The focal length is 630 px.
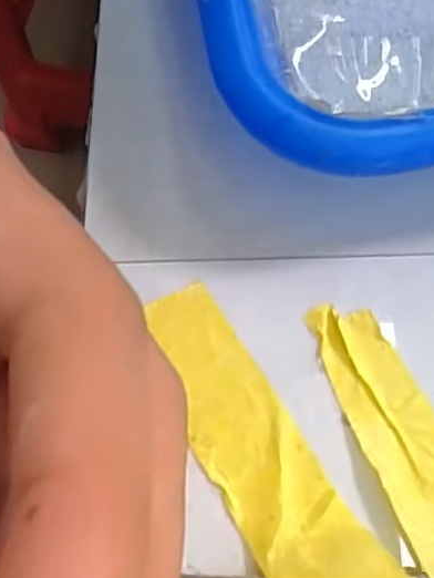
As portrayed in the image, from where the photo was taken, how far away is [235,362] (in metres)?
0.135

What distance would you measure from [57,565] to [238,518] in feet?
0.238

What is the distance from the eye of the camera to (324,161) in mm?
116

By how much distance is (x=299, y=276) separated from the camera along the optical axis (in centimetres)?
13.8

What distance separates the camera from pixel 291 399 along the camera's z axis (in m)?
0.133

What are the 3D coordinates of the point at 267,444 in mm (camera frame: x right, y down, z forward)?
(10, 30, 131)

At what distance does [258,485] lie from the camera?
13.0 cm

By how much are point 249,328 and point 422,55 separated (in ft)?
0.246

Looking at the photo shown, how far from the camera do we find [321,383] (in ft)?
0.438

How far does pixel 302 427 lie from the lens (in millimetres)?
132

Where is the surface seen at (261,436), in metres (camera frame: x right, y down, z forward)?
(0.009, 0.028, 0.132)

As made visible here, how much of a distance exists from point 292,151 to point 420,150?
0.025m

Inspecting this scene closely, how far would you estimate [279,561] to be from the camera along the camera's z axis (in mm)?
125

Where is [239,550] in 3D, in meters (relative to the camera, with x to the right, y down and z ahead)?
(0.005, 0.048, 0.128)

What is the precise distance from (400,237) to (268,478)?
0.057m

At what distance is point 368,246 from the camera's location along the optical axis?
0.453 feet
